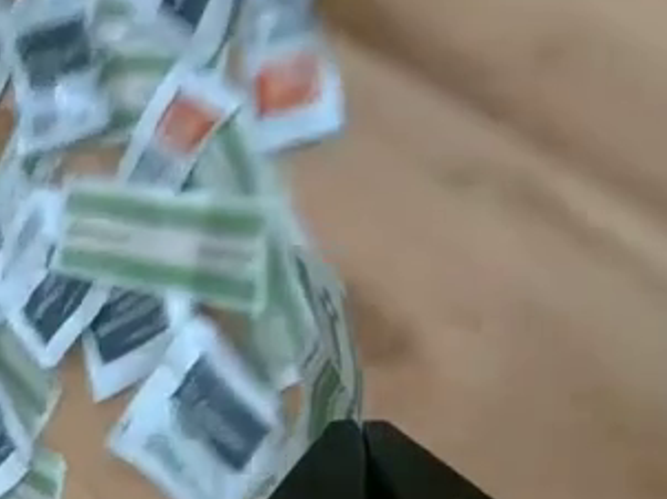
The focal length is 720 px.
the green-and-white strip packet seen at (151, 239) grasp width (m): 0.032
